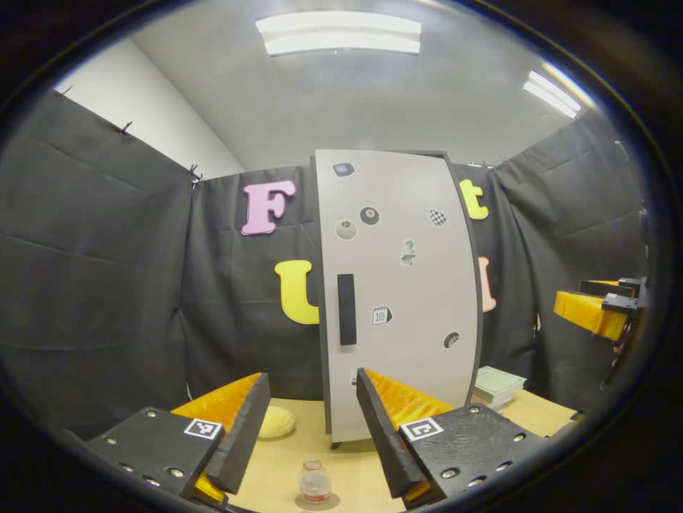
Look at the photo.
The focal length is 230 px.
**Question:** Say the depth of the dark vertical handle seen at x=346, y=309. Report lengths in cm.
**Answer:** 48.6

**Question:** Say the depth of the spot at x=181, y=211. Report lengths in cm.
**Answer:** 106.6

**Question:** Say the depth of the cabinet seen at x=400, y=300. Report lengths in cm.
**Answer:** 49.2

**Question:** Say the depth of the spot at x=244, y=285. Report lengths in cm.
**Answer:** 99.6

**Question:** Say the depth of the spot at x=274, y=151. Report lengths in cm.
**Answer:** 267.3

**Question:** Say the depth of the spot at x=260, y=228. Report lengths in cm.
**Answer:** 109.0

